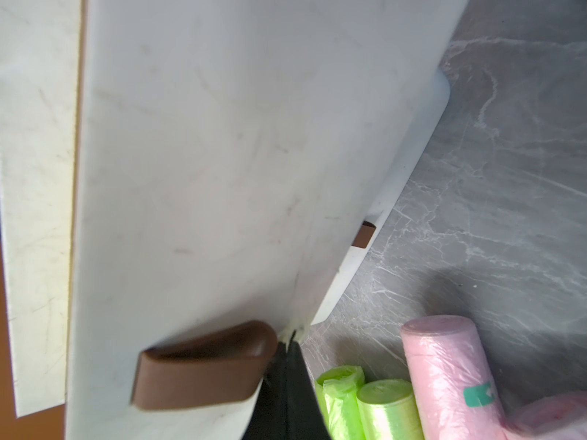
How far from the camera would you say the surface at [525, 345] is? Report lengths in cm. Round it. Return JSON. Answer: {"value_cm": 17}
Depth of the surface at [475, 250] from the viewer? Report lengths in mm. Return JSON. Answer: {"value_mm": 187}
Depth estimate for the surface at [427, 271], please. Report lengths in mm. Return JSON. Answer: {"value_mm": 212}
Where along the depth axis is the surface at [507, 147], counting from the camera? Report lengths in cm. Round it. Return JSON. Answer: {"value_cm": 18}
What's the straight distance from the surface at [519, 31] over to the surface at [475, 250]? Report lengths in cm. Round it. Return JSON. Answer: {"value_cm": 15}
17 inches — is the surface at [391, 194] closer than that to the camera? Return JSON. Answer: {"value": true}
